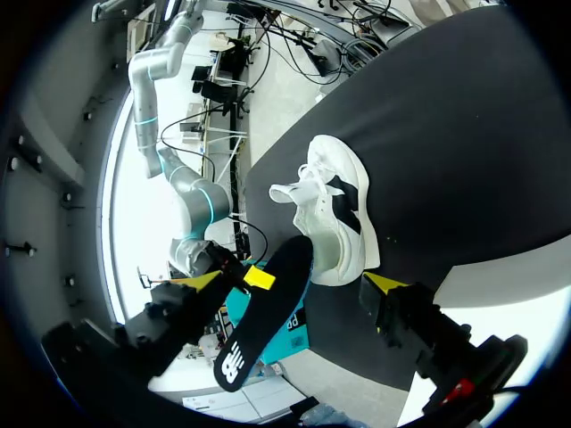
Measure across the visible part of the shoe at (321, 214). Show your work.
True size ≈ 13.7 cm
Edges: (297, 227), (366, 193)
Size in the image = √((366 − 297)² + (227 − 193)²) = 77 px
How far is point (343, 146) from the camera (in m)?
0.325
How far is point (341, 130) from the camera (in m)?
0.371
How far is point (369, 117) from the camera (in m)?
0.306
